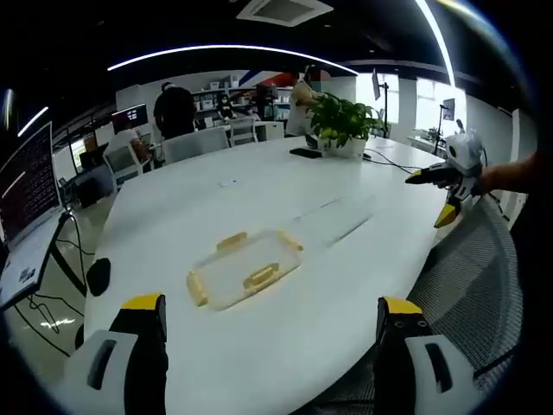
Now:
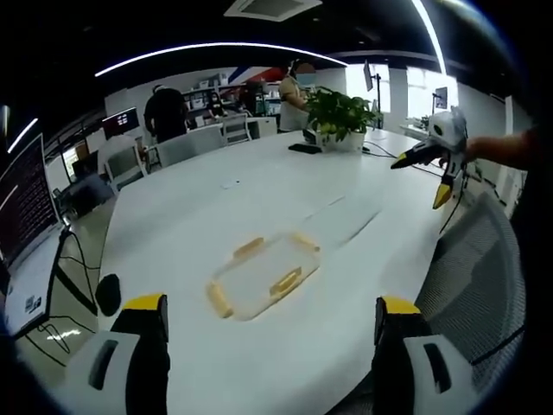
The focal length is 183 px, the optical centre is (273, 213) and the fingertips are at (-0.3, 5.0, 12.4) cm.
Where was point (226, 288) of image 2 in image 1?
[204, 278]
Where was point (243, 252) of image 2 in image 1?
[224, 246]
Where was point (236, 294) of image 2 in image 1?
[213, 284]
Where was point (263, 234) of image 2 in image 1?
[246, 230]
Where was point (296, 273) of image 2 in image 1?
[273, 268]
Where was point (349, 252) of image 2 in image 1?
[334, 254]
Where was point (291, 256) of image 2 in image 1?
[273, 253]
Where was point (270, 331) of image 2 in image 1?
[241, 323]
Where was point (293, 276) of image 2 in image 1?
[269, 271]
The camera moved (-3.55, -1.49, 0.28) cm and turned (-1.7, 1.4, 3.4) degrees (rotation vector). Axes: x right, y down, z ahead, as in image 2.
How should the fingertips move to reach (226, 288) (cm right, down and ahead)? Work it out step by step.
Same point in image 1: (204, 278)
Lens distortion: too large to triangulate
Depth ~ 27.1 cm
Right of the camera ~ -7.6 cm
Down from the camera ~ 12.0 cm
Offset = (right, down, depth) - fingertips = (-7.6, 12.0, 27.1) - (-0.3, 5.0, 12.4) = (-7.3, 7.0, 14.7) cm
Would the fingertips close on that exact spot? no
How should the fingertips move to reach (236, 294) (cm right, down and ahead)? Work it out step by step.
Same point in image 1: (213, 284)
Lens distortion: too large to triangulate
Depth ~ 26.2 cm
Right of the camera ~ -5.8 cm
Down from the camera ~ 12.5 cm
Offset = (right, down, depth) - fingertips = (-5.8, 12.5, 26.2) - (-0.3, 5.0, 12.4) = (-5.5, 7.5, 13.8) cm
Would the fingertips close on that exact spot? no
